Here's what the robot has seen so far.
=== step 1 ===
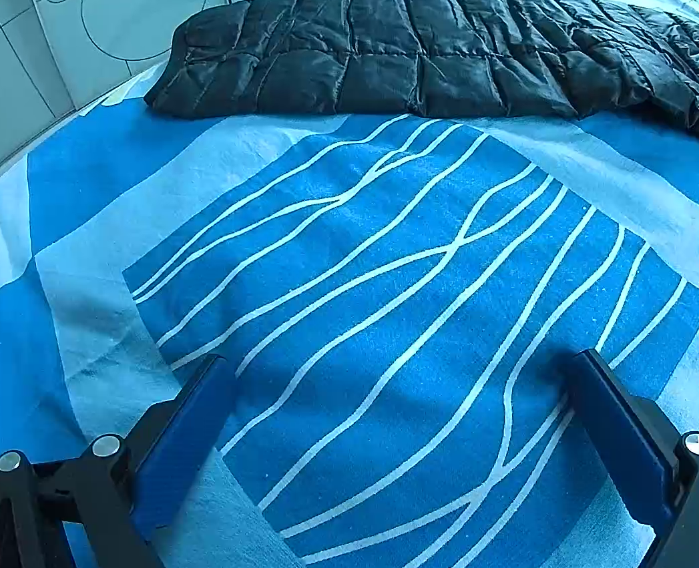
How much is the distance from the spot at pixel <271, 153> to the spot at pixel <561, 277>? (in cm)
11.3 cm

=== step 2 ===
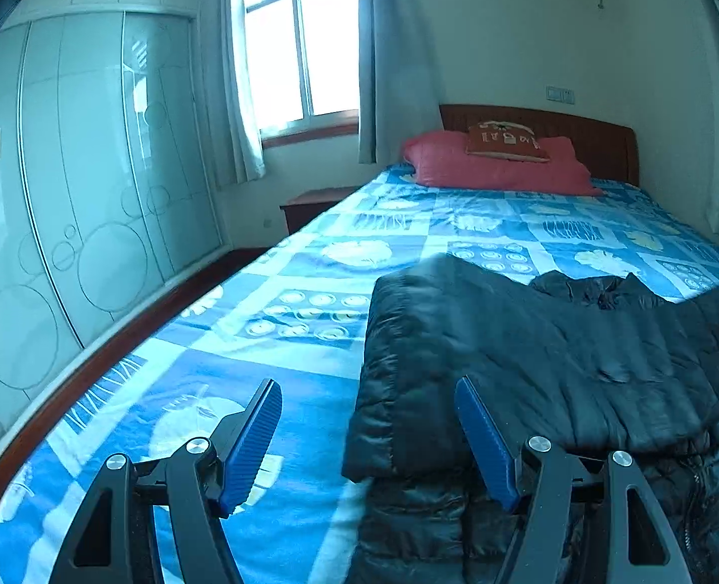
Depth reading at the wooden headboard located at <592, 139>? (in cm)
112.3 cm

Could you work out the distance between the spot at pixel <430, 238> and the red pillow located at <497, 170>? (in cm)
70.8 cm

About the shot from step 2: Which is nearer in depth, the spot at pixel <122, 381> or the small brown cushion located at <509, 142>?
the spot at pixel <122, 381>

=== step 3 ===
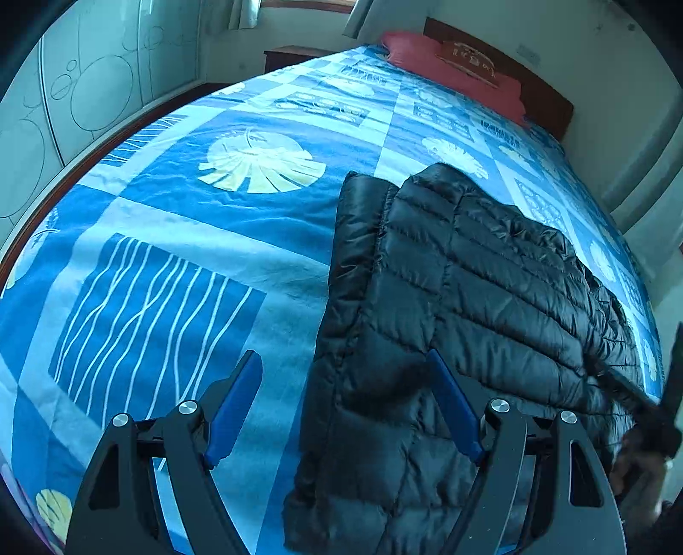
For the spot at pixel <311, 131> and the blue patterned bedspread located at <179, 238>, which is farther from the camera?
the spot at pixel <311, 131>

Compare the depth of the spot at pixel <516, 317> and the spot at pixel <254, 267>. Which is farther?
the spot at pixel <254, 267>

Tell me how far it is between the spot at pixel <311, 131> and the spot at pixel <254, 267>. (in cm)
22.9 cm

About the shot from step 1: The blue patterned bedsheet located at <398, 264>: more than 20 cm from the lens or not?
no

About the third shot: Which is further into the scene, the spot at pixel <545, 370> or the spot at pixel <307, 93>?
the spot at pixel <307, 93>

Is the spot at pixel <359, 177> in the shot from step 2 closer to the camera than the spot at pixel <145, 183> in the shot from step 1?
no

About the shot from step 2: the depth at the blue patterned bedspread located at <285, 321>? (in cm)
38.2 cm

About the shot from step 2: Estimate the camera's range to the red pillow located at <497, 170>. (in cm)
106.6 cm

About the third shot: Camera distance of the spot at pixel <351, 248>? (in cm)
15.4 cm

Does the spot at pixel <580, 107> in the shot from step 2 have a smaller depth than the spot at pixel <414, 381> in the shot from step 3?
no

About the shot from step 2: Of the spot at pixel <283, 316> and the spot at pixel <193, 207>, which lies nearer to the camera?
the spot at pixel <283, 316>

